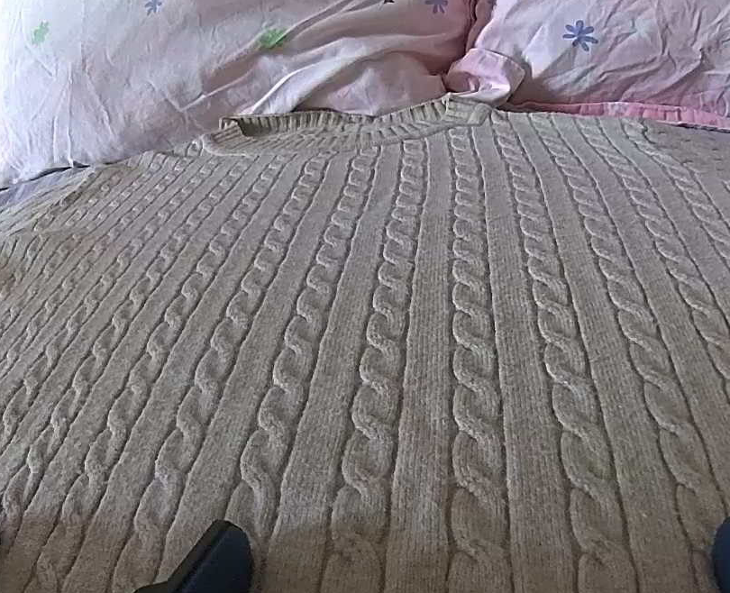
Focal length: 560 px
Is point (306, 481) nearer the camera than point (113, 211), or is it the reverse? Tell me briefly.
The nearer one is point (306, 481).

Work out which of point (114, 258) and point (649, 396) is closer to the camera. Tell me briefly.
The nearer one is point (649, 396).

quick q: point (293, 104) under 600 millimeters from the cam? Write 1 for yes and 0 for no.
1

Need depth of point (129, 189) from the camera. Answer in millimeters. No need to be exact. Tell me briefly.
Roughly 360 millimeters.

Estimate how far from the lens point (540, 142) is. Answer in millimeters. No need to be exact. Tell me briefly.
Maybe 319 millimeters.

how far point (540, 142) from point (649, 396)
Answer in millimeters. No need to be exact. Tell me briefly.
About 226 millimeters, straight-line.

